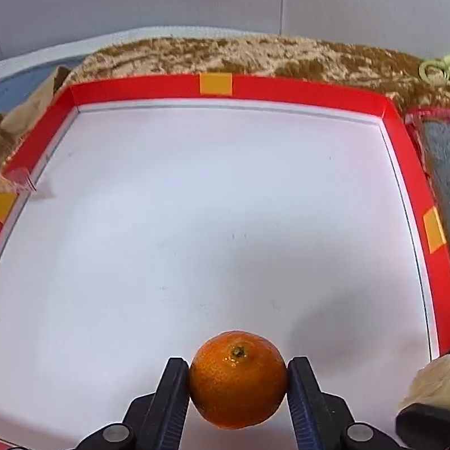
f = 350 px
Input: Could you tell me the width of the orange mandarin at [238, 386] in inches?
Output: roughly 1.2 inches
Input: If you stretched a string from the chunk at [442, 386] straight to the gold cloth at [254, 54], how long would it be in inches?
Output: roughly 12.3 inches
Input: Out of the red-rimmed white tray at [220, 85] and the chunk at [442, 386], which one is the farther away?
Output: the red-rimmed white tray
